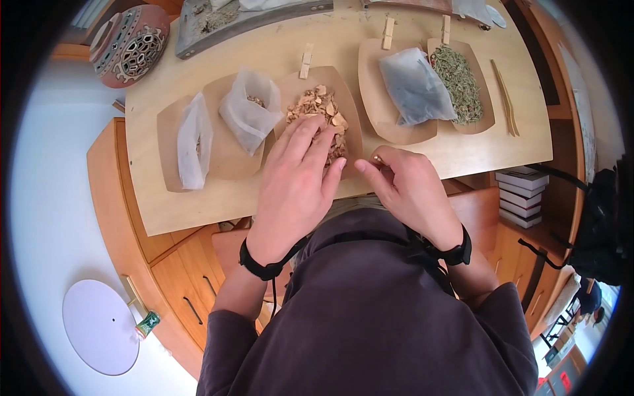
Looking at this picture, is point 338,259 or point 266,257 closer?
point 266,257

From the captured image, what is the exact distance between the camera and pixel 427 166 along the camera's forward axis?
21.2 cm

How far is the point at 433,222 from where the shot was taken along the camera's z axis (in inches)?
8.21

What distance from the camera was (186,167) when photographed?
0.282m

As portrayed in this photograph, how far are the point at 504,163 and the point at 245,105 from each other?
47.4 centimetres

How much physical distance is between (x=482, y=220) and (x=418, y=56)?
66.9 cm

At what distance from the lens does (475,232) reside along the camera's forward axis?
23.86 inches

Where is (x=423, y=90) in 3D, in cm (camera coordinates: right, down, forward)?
(14.7, -16.5, 22.8)

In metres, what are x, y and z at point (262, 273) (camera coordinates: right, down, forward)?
(-0.074, 0.087, 0.243)

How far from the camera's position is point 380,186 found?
23.4 centimetres

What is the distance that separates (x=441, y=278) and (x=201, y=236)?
106.1 cm

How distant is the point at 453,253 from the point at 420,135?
17.7 centimetres

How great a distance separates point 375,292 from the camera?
236mm

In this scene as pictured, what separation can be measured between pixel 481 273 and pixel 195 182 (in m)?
0.478

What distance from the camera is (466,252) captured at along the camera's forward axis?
8.18 inches

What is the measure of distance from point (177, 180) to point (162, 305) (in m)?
0.684

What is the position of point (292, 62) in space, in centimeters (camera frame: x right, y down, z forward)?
(-4.8, -24.1, 27.7)

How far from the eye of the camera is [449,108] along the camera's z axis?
22.0cm

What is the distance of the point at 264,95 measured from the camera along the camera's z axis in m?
0.258
